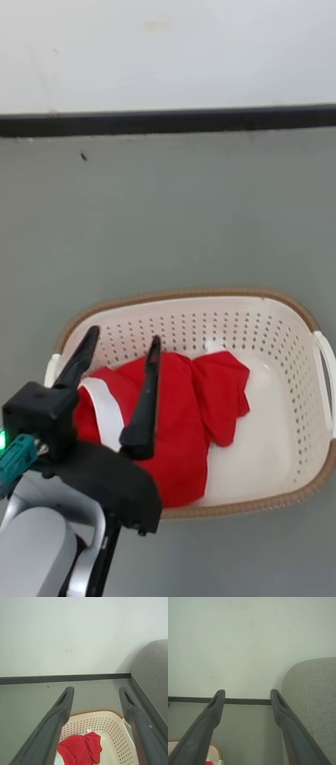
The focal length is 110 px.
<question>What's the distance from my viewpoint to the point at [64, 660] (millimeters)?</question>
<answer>600</answer>
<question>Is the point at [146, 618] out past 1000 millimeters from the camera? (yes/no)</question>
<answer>No</answer>
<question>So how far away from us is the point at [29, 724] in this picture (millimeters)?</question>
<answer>492</answer>
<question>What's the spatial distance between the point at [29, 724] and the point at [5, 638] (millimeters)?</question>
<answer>370</answer>
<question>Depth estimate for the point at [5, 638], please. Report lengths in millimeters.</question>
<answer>483</answer>
